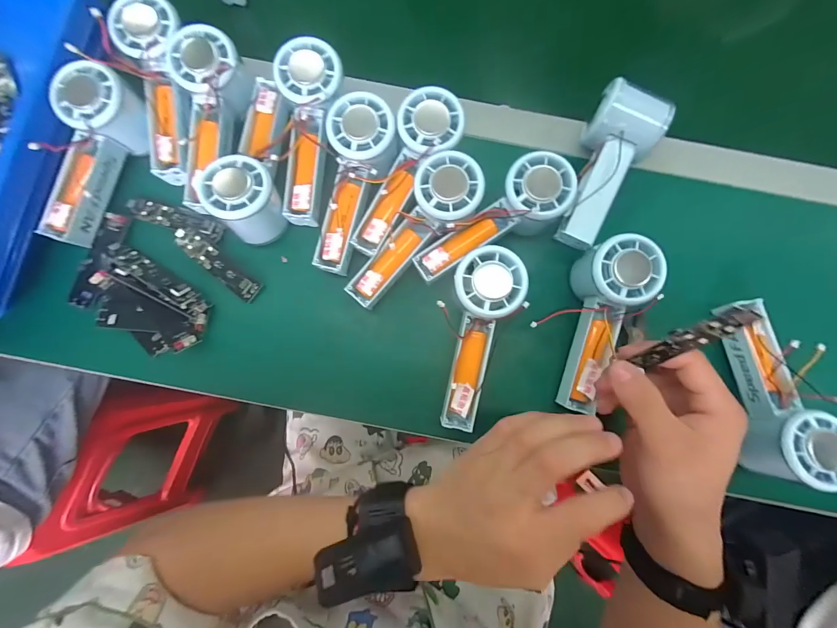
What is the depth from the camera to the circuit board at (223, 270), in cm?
32.7
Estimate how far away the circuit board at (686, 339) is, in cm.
22.2
